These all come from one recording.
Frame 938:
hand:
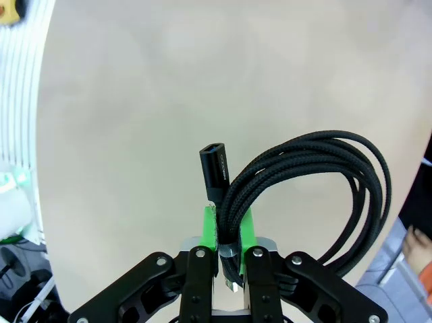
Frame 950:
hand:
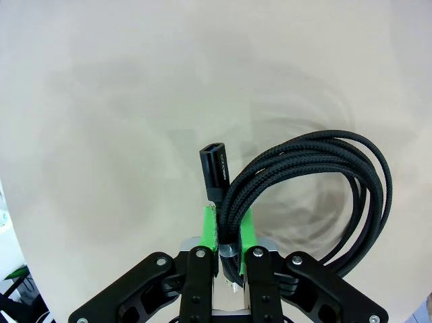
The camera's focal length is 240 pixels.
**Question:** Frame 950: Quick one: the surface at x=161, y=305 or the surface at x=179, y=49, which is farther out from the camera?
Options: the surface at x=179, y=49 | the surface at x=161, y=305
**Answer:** the surface at x=179, y=49

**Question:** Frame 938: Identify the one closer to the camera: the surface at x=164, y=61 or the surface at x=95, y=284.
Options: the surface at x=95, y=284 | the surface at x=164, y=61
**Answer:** the surface at x=164, y=61

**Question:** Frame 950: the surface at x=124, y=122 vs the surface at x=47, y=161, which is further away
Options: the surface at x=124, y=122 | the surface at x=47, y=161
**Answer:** the surface at x=47, y=161

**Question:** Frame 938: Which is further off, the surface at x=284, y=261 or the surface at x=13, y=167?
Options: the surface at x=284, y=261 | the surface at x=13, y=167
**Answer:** the surface at x=13, y=167

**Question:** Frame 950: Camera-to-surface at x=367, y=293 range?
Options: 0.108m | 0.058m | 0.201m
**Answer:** 0.201m

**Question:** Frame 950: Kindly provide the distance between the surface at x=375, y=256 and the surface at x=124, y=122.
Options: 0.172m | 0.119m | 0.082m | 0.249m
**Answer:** 0.249m

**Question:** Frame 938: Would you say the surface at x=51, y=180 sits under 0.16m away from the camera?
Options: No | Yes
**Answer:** No

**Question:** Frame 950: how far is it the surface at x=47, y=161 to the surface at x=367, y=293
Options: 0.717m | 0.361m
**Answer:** 0.361m

